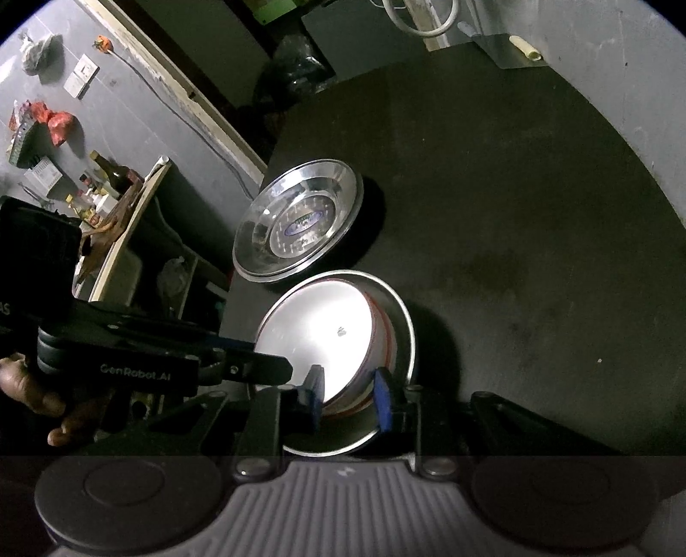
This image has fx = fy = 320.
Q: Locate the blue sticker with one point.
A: [299, 225]
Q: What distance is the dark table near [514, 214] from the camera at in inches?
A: 9.4
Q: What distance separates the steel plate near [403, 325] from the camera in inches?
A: 6.7
